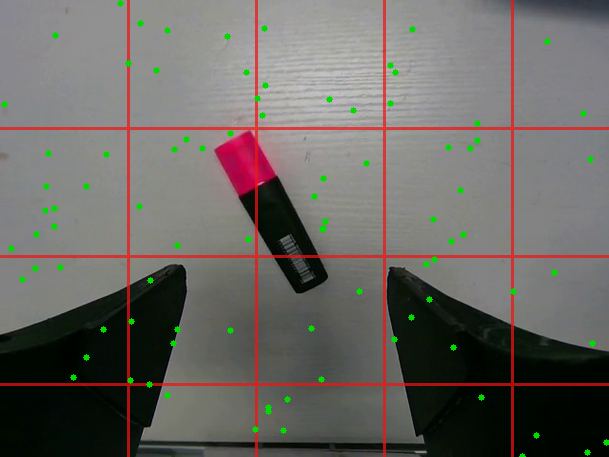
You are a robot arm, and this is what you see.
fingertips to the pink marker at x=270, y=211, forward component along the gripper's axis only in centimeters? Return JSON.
{"value_cm": 7.1}
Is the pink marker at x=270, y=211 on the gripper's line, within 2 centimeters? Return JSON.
{"value": false}
